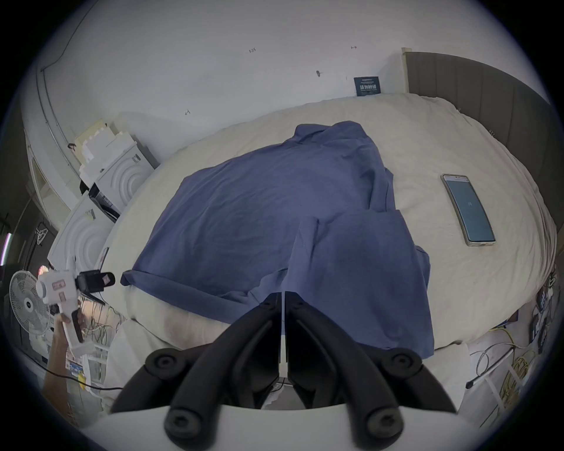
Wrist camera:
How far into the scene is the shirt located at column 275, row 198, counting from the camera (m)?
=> 0.334 metres.
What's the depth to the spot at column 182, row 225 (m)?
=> 0.382 metres.
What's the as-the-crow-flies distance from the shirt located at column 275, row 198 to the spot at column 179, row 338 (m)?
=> 0.327 metres.
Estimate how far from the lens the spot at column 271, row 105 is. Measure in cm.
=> 93.3 centimetres.
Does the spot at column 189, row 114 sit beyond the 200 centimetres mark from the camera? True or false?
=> False.
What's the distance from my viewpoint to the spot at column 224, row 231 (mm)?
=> 321 millimetres.
